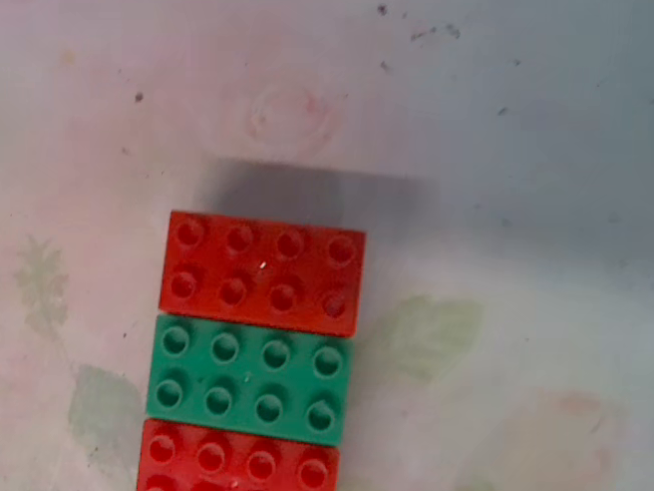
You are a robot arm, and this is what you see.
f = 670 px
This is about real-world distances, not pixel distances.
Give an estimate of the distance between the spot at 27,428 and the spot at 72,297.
5.2 cm
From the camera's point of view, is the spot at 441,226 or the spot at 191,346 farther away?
The spot at 441,226
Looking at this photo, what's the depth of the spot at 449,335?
26.1 cm
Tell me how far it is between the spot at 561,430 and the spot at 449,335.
4.9 cm
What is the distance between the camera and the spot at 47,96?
26.1 cm
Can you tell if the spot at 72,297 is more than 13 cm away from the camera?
Yes
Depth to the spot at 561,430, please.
26.0 cm
